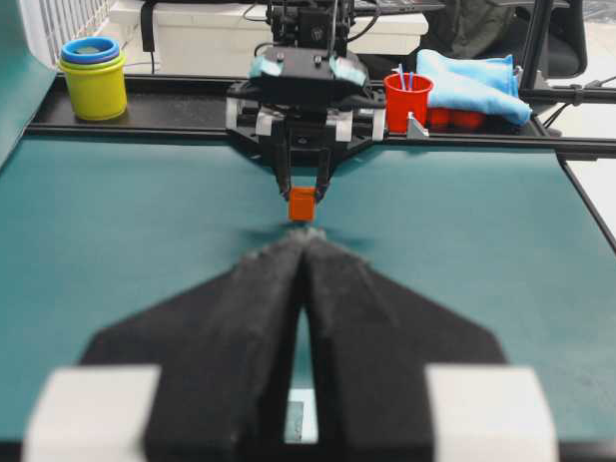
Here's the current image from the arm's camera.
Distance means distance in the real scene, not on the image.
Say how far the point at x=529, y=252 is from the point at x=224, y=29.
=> 88.9 cm.
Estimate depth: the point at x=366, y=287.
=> 8.3 cm.
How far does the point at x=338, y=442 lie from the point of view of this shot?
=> 6.0 cm.
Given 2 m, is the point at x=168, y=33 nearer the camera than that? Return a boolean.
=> True
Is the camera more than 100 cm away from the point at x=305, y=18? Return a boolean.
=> False
